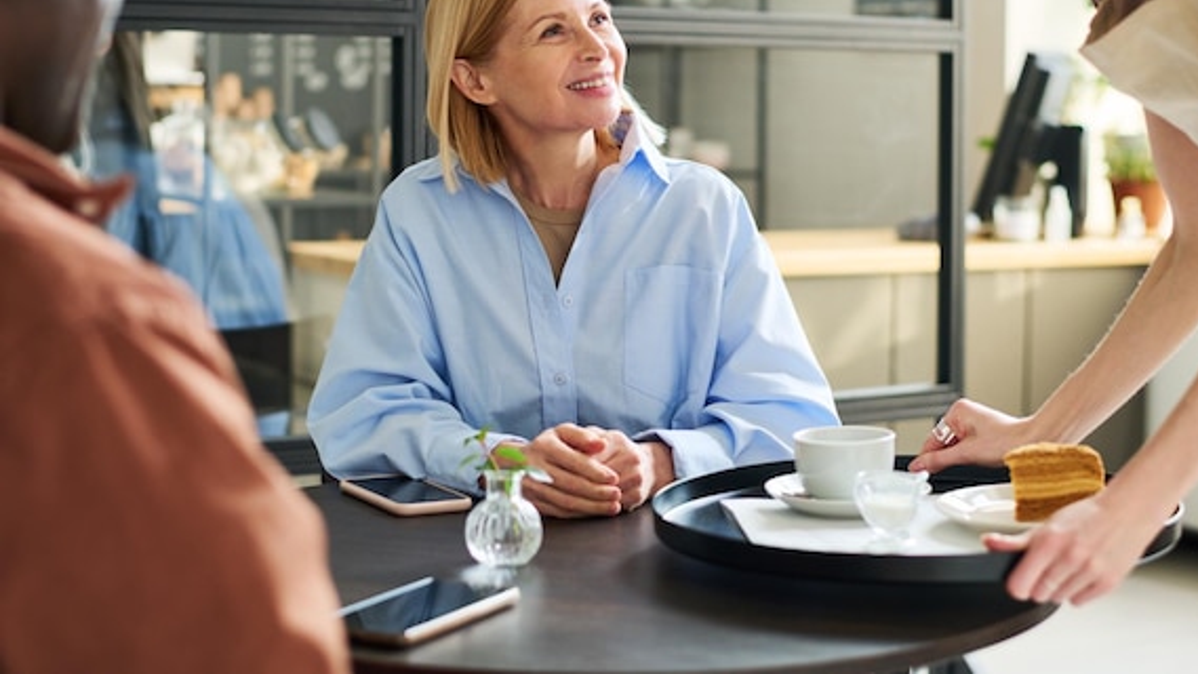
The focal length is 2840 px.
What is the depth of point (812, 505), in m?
2.619
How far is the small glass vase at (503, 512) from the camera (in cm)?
252.5
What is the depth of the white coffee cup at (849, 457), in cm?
262.6
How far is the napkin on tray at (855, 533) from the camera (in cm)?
256.9
